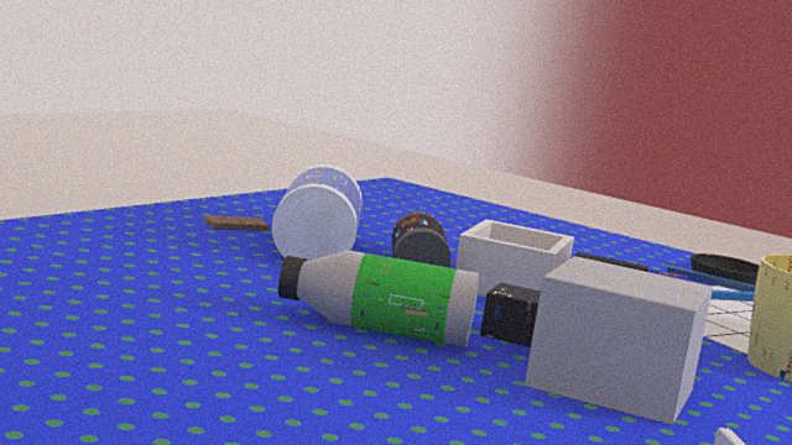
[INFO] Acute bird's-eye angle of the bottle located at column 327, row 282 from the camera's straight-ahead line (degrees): 83
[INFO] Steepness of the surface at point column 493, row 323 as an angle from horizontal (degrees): 90
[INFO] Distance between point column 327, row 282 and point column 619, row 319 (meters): 0.200
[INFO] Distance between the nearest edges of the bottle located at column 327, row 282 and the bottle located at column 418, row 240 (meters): 0.106
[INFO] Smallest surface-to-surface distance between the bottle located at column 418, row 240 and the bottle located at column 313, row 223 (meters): 0.030
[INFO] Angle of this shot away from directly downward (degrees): 79
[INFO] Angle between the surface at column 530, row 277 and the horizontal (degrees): 90
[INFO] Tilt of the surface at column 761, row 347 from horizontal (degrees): 84
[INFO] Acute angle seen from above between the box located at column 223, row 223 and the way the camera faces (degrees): 63
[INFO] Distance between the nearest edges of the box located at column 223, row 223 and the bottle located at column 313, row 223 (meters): 0.021
